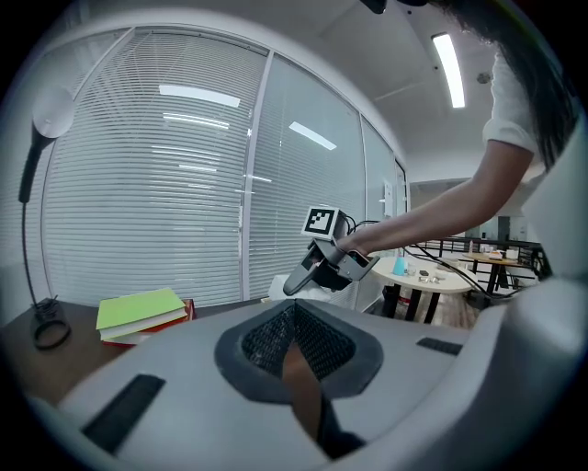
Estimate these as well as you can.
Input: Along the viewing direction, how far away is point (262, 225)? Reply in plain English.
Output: Around 0.676 m.
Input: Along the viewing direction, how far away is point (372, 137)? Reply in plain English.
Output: Around 1.361 m.
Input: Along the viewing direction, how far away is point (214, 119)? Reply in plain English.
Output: Around 0.486 m.
